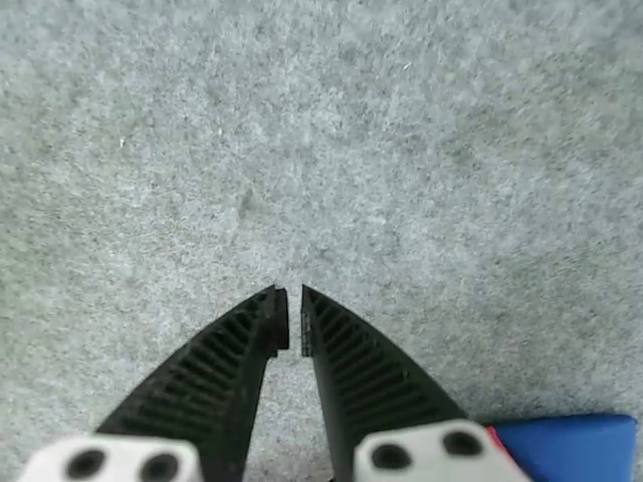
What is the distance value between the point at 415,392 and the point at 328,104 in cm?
11.5

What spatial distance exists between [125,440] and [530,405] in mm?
225

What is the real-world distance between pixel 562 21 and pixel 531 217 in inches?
2.93

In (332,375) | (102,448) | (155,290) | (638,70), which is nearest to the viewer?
(102,448)

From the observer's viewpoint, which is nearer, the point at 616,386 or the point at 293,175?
the point at 293,175

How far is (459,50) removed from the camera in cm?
16.2

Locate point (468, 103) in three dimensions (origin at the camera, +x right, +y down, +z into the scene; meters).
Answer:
(0.057, -0.049, 0.171)

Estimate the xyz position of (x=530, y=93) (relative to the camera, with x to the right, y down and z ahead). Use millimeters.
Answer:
(79, -52, 168)

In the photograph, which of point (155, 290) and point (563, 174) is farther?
point (155, 290)

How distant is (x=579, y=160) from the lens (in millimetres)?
179

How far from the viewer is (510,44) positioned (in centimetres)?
16.0

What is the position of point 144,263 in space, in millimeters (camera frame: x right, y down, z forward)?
(-78, 13, 210)

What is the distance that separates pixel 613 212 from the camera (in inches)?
7.42

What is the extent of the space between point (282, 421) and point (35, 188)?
168mm

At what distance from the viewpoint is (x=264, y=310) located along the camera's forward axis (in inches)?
4.79

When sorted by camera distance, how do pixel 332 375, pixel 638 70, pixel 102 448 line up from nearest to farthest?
pixel 102 448 → pixel 332 375 → pixel 638 70

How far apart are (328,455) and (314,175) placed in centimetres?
16.9

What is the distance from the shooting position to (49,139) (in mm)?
185

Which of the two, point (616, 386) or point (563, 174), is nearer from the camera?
point (563, 174)

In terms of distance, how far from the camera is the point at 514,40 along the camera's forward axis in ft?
0.52

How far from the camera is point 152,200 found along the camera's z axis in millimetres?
194

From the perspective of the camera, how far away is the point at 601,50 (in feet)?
0.52
